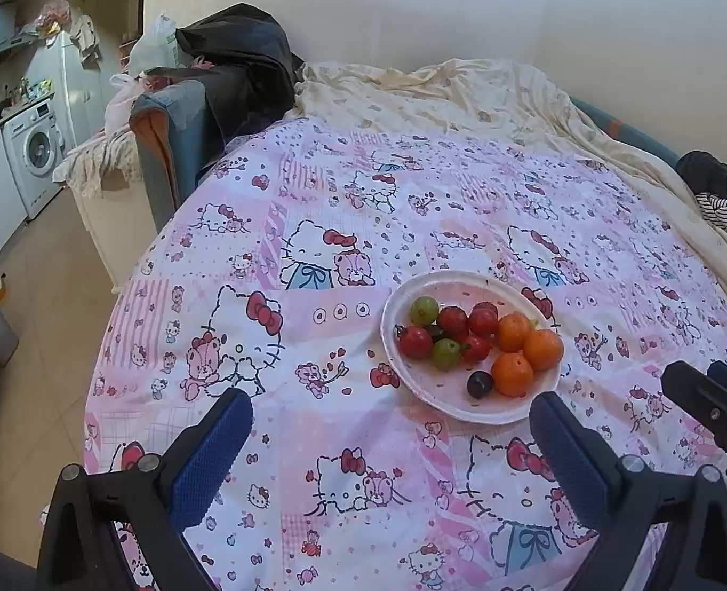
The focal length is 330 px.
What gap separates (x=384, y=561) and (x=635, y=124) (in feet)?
5.032

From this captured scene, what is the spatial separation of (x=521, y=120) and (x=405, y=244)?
3.551 feet

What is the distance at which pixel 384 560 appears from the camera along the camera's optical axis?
0.171m

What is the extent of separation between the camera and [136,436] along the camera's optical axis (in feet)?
0.673

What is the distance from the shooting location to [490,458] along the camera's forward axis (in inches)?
9.75

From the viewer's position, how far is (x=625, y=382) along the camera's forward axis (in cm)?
28.9

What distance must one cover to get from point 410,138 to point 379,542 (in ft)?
2.857

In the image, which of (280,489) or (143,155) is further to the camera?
(143,155)

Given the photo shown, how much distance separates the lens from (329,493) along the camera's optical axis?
212mm

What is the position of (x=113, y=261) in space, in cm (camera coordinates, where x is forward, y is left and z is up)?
(74.4, 72.7, 9.7)

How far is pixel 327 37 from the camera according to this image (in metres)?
1.166

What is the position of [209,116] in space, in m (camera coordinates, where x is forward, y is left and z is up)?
(0.498, 0.292, 0.329)

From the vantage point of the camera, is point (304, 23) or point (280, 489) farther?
point (304, 23)

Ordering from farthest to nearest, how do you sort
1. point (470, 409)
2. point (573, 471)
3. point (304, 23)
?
1. point (304, 23)
2. point (470, 409)
3. point (573, 471)

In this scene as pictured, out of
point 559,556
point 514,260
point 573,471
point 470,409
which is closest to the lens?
point 573,471

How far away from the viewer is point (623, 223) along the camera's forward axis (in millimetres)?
567

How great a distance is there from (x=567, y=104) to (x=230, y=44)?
54.72 inches

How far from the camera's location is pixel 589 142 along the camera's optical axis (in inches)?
36.39

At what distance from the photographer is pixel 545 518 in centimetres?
18.6

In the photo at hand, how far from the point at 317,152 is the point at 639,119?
1.261 m

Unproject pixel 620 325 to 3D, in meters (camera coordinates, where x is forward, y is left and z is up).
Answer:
(0.344, -0.346, -0.041)

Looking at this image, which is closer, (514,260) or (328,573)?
(328,573)

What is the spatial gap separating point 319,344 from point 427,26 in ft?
5.244
